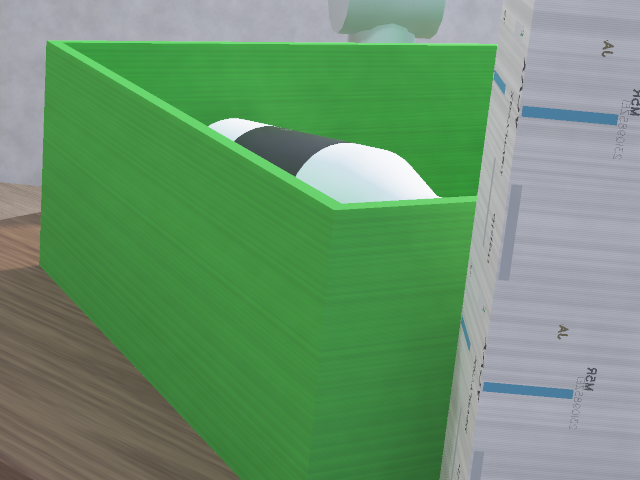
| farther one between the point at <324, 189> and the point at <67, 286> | The point at <67, 286> |
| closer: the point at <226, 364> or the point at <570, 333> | The point at <570, 333> |
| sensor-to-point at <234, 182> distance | 49 cm |
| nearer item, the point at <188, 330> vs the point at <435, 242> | The point at <435, 242> |
